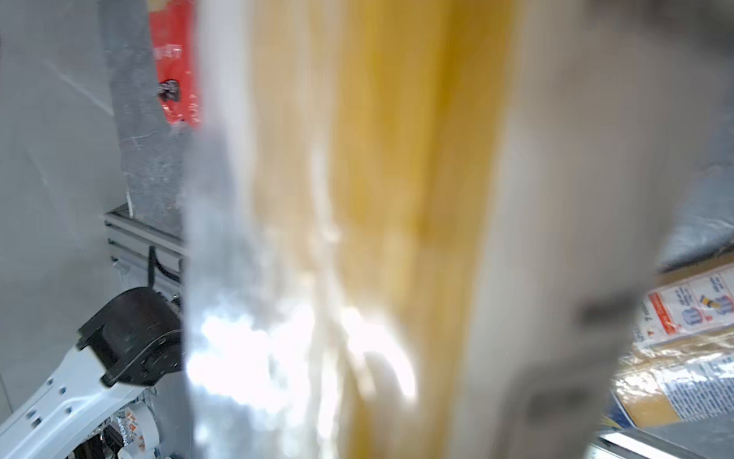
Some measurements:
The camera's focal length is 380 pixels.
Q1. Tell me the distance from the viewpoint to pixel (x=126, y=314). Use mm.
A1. 377 mm

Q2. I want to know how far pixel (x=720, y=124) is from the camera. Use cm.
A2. 19.9 cm

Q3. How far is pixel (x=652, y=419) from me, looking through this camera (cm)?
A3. 21.7 cm

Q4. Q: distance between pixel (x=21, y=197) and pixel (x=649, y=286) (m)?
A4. 0.747 m

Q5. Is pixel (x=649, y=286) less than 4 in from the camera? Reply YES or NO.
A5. NO

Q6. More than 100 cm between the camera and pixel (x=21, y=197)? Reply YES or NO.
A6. NO

